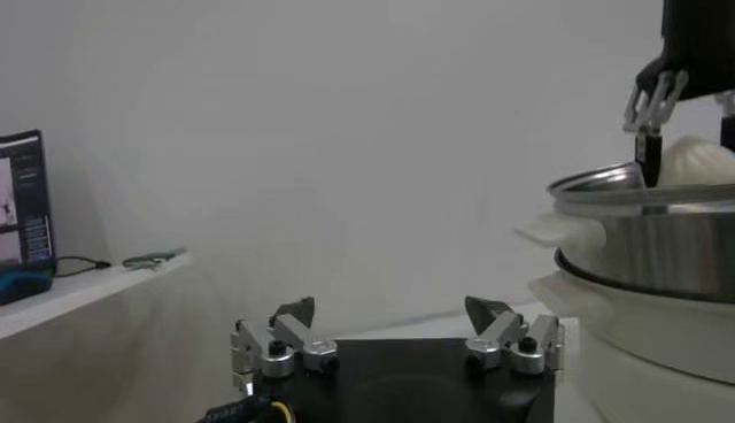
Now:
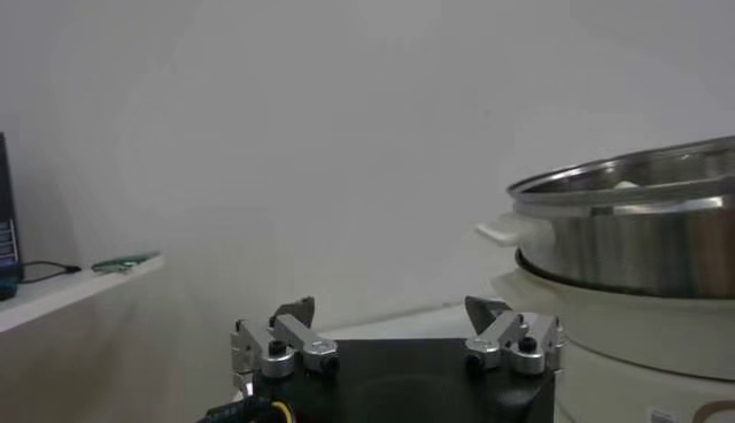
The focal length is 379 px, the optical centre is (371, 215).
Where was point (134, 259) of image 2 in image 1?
[163, 255]
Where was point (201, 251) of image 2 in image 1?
[226, 249]
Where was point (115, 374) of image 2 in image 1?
[141, 369]
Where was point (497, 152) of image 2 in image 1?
[527, 152]
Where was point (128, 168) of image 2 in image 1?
[156, 166]
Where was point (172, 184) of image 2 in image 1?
[199, 182]
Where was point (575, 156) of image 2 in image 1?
[609, 157]
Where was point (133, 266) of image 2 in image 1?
[162, 262]
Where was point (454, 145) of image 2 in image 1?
[482, 145]
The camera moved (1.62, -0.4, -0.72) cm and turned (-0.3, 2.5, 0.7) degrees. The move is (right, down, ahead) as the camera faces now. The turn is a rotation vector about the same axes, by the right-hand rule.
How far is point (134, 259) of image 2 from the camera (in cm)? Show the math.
Match in image 1: (163, 255)
Lens distortion: small
Without the rotation = (163, 255) rotated by (0.3, -2.5, -0.7) degrees = (142, 257)
Shift in x = 142 − 134 = 8 px, too small to triangulate
Estimated depth ≈ 55.8 cm
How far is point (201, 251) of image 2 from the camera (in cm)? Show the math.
Match in image 1: (226, 249)
Lens distortion: small
Without the rotation = (226, 249) rotated by (0.3, -2.5, -0.7) degrees = (207, 249)
Shift in x = 207 − 201 = 6 px, too small to triangulate
Estimated depth ≈ 70.4 cm
